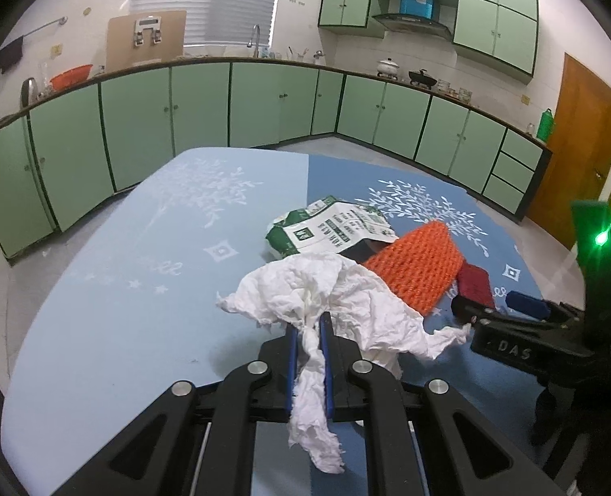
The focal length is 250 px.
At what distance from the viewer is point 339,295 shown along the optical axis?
126 millimetres

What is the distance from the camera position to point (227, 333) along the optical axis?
0.156m

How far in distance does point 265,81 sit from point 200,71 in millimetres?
534

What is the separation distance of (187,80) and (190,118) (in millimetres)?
257

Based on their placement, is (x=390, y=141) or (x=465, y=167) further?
(x=390, y=141)

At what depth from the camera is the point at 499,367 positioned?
143 mm

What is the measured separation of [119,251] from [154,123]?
1378mm

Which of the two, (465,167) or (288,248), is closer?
(288,248)

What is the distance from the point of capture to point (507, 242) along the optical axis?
0.926 feet

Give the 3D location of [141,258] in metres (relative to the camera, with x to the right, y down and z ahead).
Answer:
(-0.155, 0.009, 0.196)

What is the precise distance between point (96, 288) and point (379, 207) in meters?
0.335

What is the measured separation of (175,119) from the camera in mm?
1221

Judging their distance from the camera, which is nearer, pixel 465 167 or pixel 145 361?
pixel 145 361

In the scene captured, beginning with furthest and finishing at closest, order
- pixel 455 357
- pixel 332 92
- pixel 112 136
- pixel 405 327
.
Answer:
pixel 332 92
pixel 112 136
pixel 455 357
pixel 405 327

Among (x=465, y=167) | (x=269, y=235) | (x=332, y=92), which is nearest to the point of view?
(x=269, y=235)

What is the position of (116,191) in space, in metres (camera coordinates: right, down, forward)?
(-1.137, -0.347, 1.140)

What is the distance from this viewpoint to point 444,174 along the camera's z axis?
1.938 m

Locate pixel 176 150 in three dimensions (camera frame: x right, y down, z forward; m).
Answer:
(-0.827, -0.631, 1.344)

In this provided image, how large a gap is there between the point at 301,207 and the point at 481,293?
0.221 metres

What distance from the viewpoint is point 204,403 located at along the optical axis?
2.45 inches

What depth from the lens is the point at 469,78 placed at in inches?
64.84

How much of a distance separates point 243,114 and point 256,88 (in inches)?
8.44

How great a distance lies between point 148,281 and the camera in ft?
0.585
